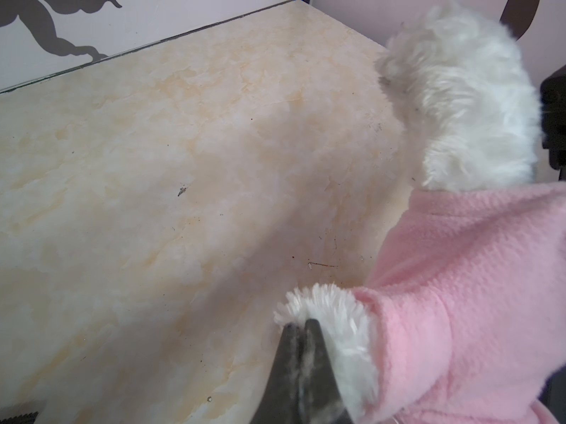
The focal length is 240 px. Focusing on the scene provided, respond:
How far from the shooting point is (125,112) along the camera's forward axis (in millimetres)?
361

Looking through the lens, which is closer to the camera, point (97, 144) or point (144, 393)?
point (144, 393)

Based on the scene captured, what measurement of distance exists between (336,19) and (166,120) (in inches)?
23.15

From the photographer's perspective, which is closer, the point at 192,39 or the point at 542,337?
the point at 542,337

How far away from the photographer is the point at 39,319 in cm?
23.0

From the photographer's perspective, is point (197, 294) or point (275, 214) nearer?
point (197, 294)

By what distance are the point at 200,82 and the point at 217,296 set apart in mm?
341

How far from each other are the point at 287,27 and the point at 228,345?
61.6cm

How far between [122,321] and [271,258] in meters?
0.148

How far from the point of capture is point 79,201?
286 mm

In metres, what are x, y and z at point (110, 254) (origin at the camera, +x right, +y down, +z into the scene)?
(-0.178, 0.041, 0.261)

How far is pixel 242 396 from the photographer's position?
21.3cm

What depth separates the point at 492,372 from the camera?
10.9 cm

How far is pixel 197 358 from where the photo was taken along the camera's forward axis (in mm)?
224

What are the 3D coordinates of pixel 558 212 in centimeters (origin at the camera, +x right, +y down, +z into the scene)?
(12.2, 0.0, 9.6)

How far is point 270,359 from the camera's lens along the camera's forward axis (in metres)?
0.228

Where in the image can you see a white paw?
(325,305)

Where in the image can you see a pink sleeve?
(410, 330)

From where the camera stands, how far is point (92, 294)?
0.796 ft
